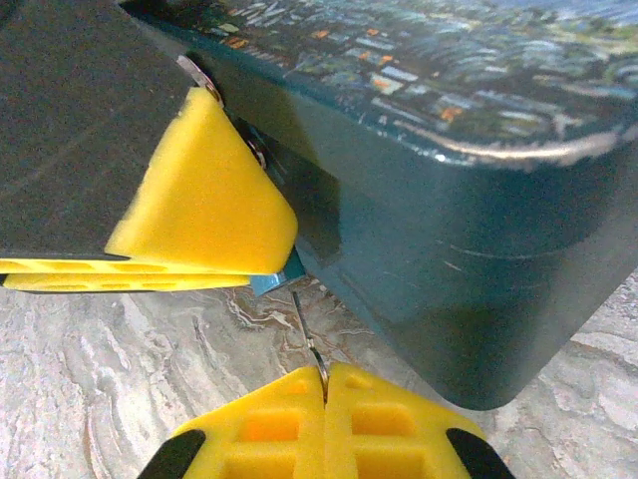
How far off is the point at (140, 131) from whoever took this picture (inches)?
2.7
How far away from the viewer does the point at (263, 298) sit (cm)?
16.2
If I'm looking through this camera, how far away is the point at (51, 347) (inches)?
6.9
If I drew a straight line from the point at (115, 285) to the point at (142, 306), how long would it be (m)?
0.076
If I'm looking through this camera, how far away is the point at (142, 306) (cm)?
17.6
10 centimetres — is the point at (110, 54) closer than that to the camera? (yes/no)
yes
